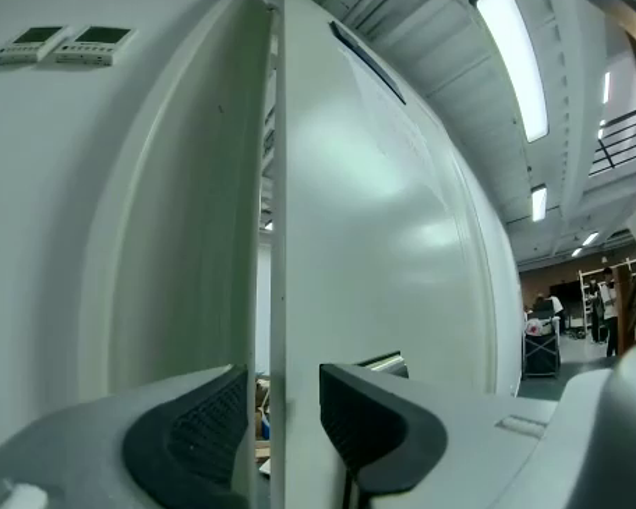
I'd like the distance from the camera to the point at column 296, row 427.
10.5 cm
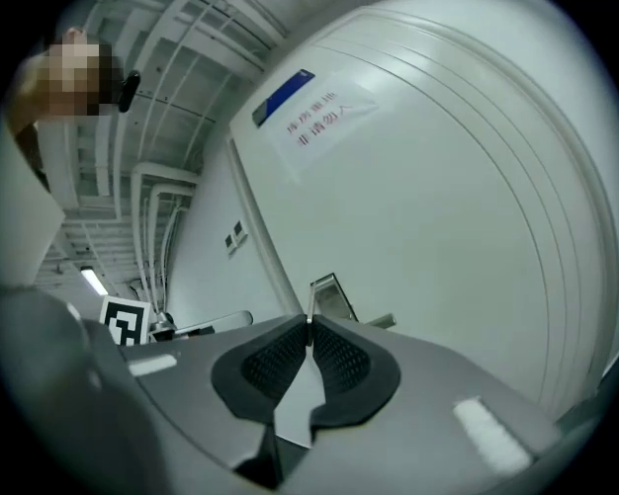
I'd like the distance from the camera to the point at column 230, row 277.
68.7 cm
